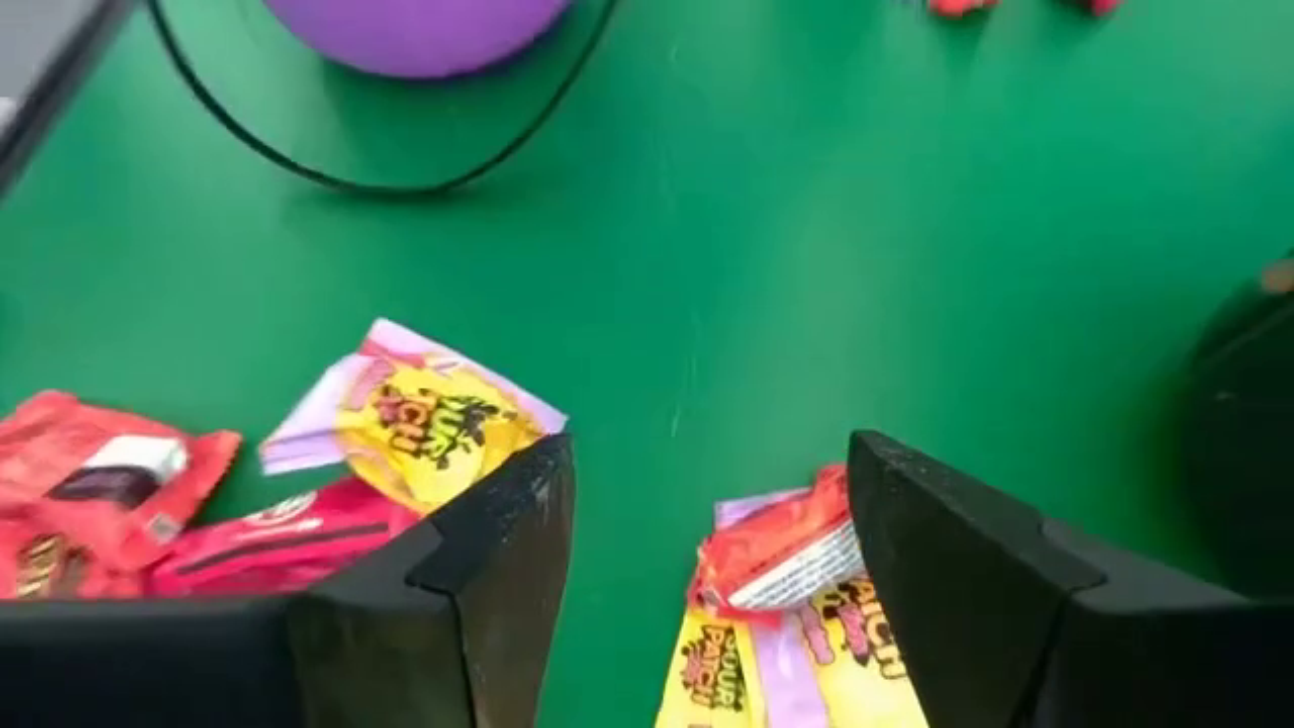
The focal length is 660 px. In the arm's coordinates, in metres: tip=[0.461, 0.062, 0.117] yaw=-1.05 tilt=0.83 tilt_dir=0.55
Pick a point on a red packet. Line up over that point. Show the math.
Red packet: pixel (110, 476)
Where the gripper would land: (688, 573)
Gap right in the image: about -0.176 m
Gap up in the image: about 0.025 m
Image right, in the arm's axes = (cos(yaw), sin(yaw)) = (cos(-1.05), sin(-1.05)) = (0.498, -0.867)
Image up, in the arm's axes = (-sin(yaw), cos(yaw)) = (0.867, 0.498)
Move = gap right * image right + gap up * image up = -0.176 * (0.498, -0.867) + 0.025 * (0.867, 0.498) = (-0.066, 0.165) m
New position = tip + move = (0.461, 0.062) + (-0.066, 0.165) = (0.395, 0.227) m
Distance to move = sqrt((-0.066)^2 + 0.165^2) = 0.178 m
Lined up before the move (within 0.02 m)? 0.178 >= 0.02, so no
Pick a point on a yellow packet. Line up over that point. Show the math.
Yellow packet: pixel (712, 698)
Where the gripper would land: (688, 573)
Gap right in the image: about 0.007 m
Gap up in the image: about -0.035 m
Image right, in the arm's axes = (cos(yaw), sin(yaw)) = (cos(-1.05), sin(-1.05)) = (0.498, -0.867)
Image up, in the arm's axes = (-sin(yaw), cos(yaw)) = (0.867, 0.498)
Move = gap right * image right + gap up * image up = 0.007 * (0.498, -0.867) + (-0.035) * (0.867, 0.498) = (-0.027, -0.023) m
New position = tip + move = (0.461, 0.062) + (-0.027, -0.023) = (0.434, 0.039) m
Distance to move = sqrt((-0.027)^2 + (-0.023)^2) = 0.035 m
Lined up before the move (within 0.02 m)? 0.035 >= 0.02, so no
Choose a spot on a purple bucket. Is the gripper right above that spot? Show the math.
Purple bucket: pixel (411, 39)
Where the gripper would land: (688, 573)
Gap right in the image: about -0.103 m
Gap up in the image: about 0.195 m
Image right, in the arm's axes = (cos(yaw), sin(yaw)) = (cos(-1.05), sin(-1.05)) = (0.498, -0.867)
Image up, in the arm's axes = (-sin(yaw), cos(yaw)) = (0.867, 0.498)
Move = gap right * image right + gap up * image up = -0.103 * (0.498, -0.867) + 0.195 * (0.867, 0.498) = (0.118, 0.186) m
New position = tip + move = (0.461, 0.062) + (0.118, 0.186) = (0.579, 0.248) m
Distance to move = sqrt(0.118^2 + 0.186^2) = 0.220 m
Lined up (within 0.02 m)? 0.220 >= 0.02, so no
